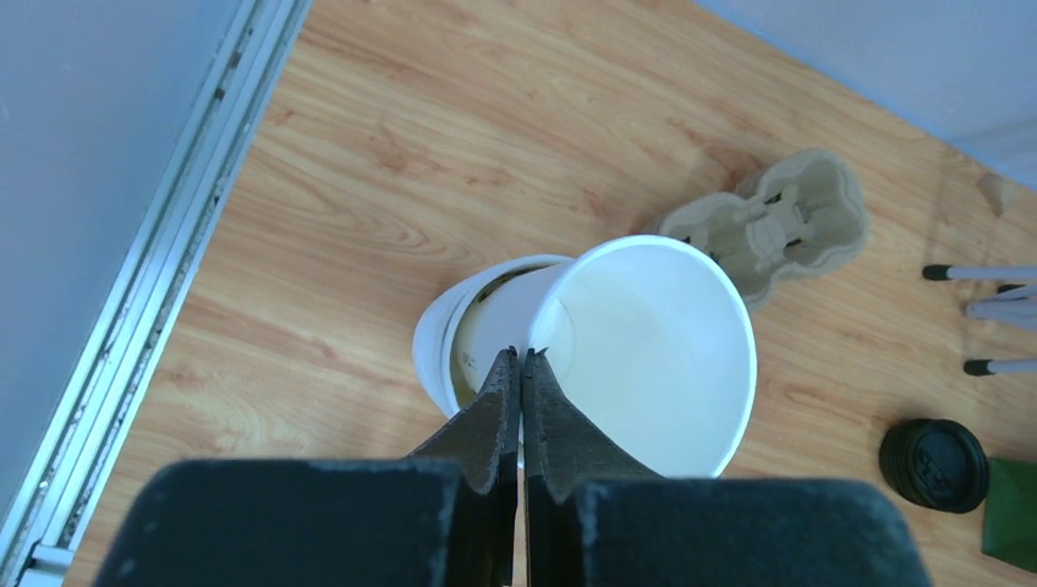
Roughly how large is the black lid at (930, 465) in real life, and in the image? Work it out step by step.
Real size ≈ 10.3 cm
Edges: (881, 465), (987, 465)
Size in pixels = 987 − 881 = 106 px
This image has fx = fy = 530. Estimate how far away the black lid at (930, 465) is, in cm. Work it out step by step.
Depth = focal length × real size / size in pixels = 530 × 10.3 / 106 = 51.5 cm
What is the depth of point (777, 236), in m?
0.449
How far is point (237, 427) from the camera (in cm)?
40.9
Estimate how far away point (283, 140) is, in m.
0.430
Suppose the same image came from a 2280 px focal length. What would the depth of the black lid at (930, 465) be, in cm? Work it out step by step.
Depth = focal length × real size / size in pixels = 2280 × 10.3 / 106 = 221.5 cm
